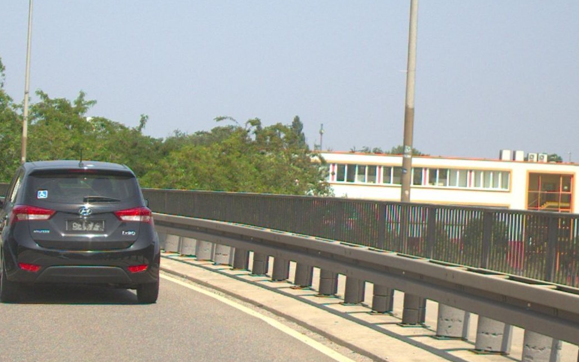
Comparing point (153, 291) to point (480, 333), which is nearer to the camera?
point (480, 333)

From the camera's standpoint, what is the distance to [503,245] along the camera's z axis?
81.7ft

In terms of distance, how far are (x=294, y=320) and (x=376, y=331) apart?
2.11 meters

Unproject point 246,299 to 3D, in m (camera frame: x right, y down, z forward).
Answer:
(-0.51, 1.38, 22.67)

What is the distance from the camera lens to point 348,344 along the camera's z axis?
17086 mm

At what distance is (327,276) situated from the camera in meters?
22.9

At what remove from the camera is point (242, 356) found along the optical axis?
52.6ft

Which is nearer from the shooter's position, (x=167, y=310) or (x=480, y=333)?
(x=480, y=333)

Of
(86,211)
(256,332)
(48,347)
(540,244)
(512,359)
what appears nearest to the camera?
(512,359)

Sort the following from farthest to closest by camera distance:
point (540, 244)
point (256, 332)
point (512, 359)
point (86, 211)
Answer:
point (540, 244)
point (86, 211)
point (256, 332)
point (512, 359)

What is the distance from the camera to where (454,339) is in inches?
647

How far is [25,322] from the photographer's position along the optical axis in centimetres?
1889

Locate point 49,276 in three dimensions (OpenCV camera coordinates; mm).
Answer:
(-2537, 1001, 20331)

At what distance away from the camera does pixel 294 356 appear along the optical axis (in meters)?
16.0

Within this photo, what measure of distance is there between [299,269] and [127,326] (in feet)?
19.9

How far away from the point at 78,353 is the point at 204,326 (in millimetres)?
3092

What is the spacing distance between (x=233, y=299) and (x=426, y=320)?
5.18 m

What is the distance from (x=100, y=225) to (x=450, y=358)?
6.44 m

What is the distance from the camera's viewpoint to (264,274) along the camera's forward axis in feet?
84.9

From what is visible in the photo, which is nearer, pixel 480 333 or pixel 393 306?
pixel 480 333

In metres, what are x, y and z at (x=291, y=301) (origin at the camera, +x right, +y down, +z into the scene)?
(0.02, 1.31, 21.26)

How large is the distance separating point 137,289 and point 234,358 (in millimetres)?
5098

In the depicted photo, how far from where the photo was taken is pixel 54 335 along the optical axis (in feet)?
57.1
